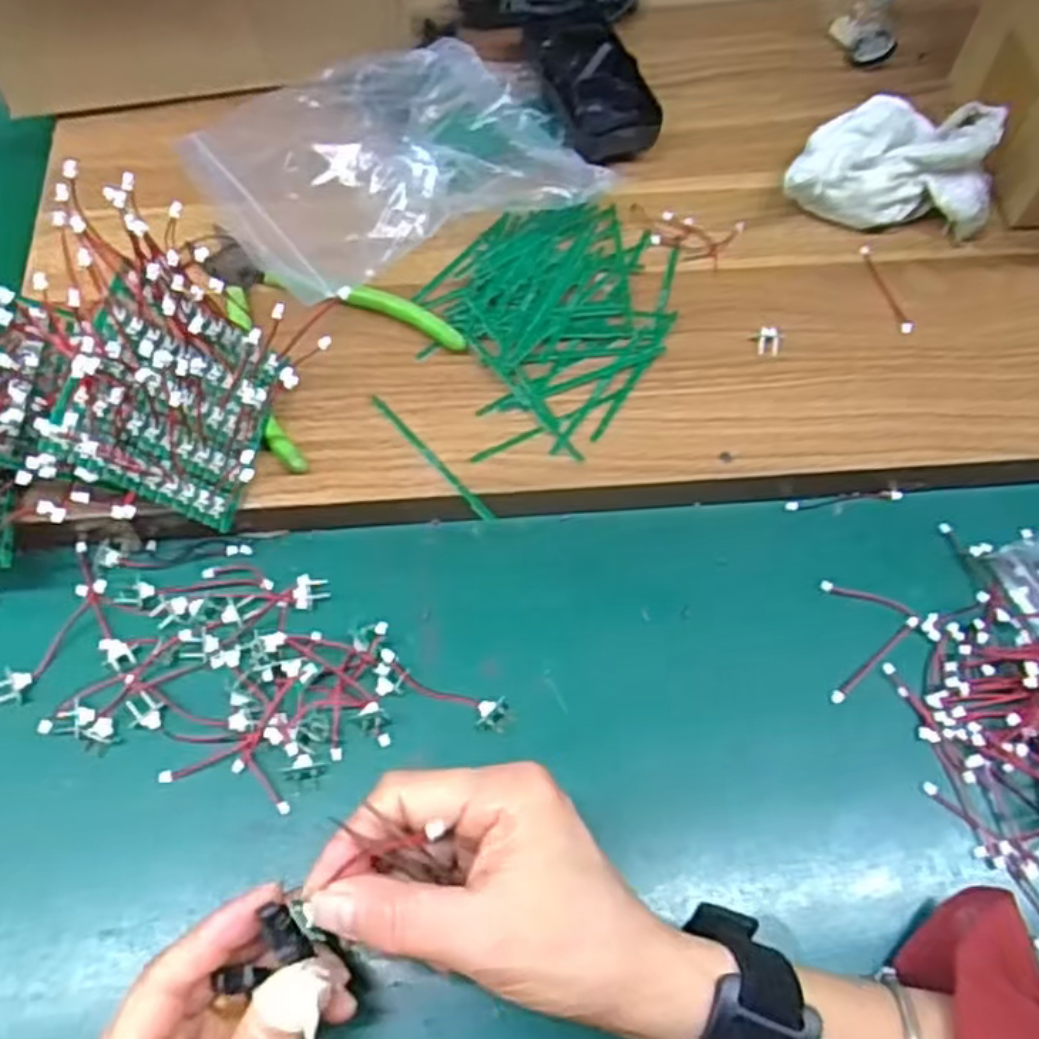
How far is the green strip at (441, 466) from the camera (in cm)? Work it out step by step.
Opposite edges: (375, 396), (490, 520)
Actual size ≈ 7.9 cm
Size in the image = √((490 - 375)² + (520 - 396)²) = 169 px
Focal length ≈ 910 px
Depth = focal length · actual size / size in the image = 910 · 7.9 / 169 = 42.5 cm
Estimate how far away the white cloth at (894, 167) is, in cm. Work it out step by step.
Opposite edges: (782, 180), (991, 199)
Actual size ≈ 11.1 cm
Size in the image = √((991 - 782)² + (199 - 180)²) = 210 px
Depth = focal length · actual size / size in the image = 910 · 11.1 / 210 = 48.1 cm
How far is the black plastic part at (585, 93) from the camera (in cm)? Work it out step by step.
Opposite edges: (561, 26), (633, 160)
Actual size ≈ 8.6 cm
Size in the image = √((633 - 561)² + (160 - 26)²) = 152 px
Depth = focal length · actual size / size in the image = 910 · 8.6 / 152 = 51.5 cm
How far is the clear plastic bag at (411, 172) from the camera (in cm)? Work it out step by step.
Opposite edges: (180, 148), (610, 183)
Actual size ≈ 22.4 cm
Size in the image = √((610 - 180)² + (183 - 148)²) = 431 px
Depth = focal length · actual size / size in the image = 910 · 22.4 / 431 = 47.3 cm
